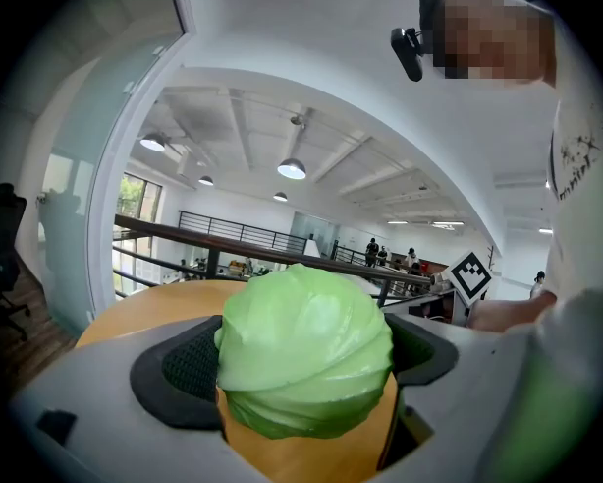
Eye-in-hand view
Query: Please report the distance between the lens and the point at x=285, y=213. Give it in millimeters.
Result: 6924
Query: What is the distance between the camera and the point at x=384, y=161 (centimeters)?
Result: 374.9
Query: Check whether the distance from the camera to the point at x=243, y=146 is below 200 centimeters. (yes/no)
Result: No.
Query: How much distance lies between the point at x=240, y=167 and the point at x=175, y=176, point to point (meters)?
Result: 2.780
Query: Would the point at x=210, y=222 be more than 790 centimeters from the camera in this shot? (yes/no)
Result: No.
